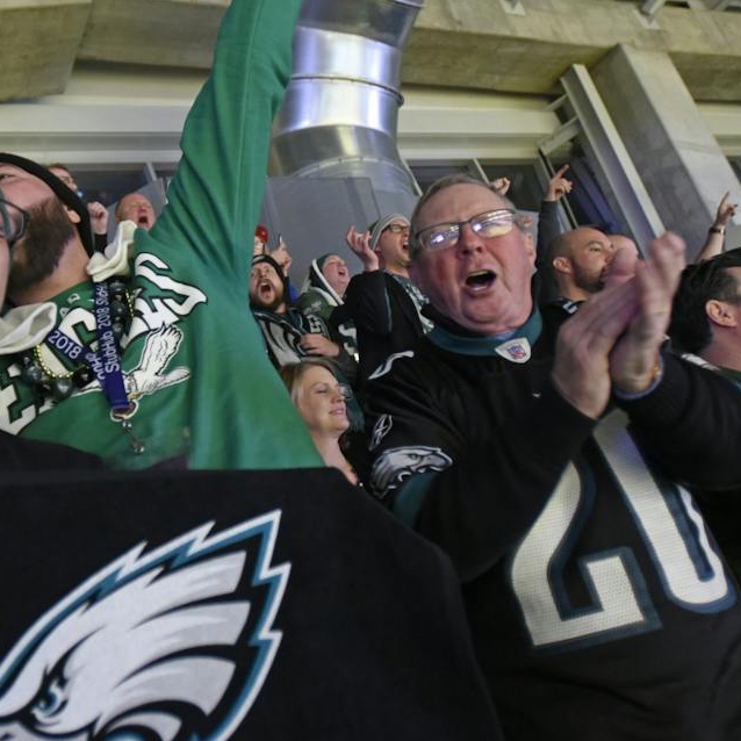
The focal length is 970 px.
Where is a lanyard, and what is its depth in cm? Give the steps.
Pixel: (100, 359)
Opposite edges: (95, 285), (138, 453)
Apparent span = √((138 - 95)² + (453 - 285)²) = 173 px
True span ≈ 24.7 cm
Depth = focal length · true span / apparent span = 970 · 24.7 / 173 = 138.5 cm
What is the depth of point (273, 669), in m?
0.872
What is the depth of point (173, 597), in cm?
85.9
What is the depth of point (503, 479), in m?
1.139
